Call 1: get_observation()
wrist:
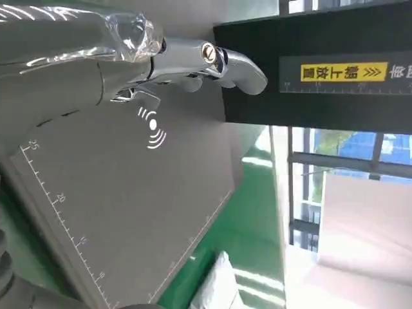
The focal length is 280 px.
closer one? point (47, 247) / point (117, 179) Point (47, 247)
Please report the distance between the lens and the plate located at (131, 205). 29.0 cm
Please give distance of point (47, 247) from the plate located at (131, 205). 8.9 cm
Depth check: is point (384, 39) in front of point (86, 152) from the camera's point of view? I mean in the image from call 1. Nope
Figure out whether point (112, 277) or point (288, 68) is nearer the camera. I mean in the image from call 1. Point (112, 277)
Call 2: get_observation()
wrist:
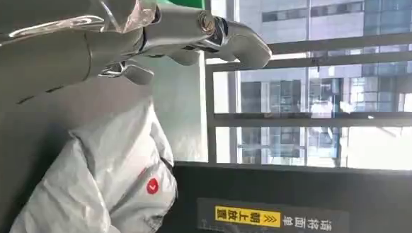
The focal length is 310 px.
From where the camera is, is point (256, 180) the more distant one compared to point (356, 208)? Yep
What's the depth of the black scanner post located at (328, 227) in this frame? 36.2 cm
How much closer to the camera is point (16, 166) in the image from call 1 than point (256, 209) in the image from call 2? 21.6 cm
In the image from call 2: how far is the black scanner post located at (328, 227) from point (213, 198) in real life 15.7 cm
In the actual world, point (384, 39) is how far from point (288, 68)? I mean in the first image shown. 10.5 cm
